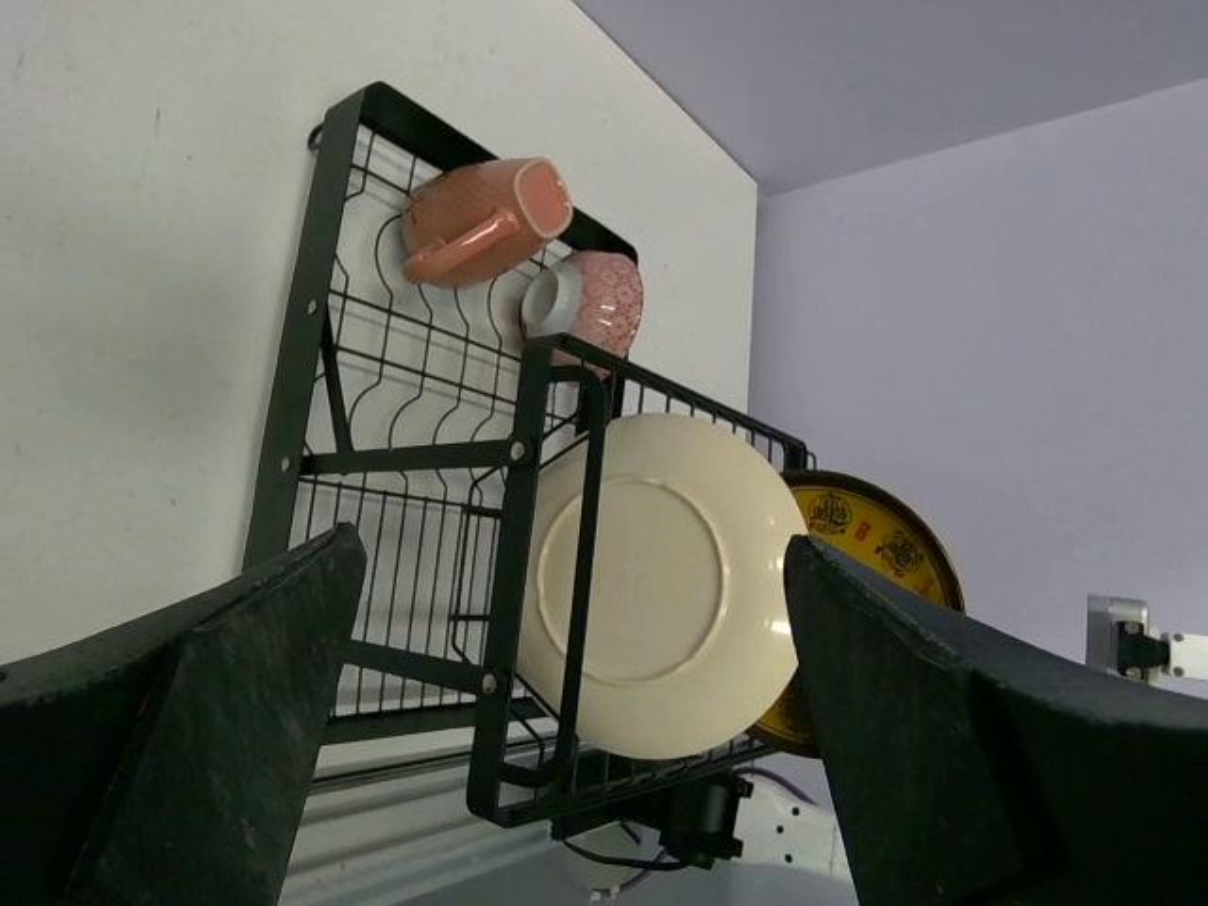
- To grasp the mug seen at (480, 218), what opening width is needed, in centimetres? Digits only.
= 7.4
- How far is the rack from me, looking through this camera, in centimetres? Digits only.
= 54.8
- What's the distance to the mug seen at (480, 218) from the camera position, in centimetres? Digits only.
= 48.4
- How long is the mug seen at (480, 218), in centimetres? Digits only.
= 12.0
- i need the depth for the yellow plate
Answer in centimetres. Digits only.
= 38.8
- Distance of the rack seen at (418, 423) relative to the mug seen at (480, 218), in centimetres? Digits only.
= 15.7
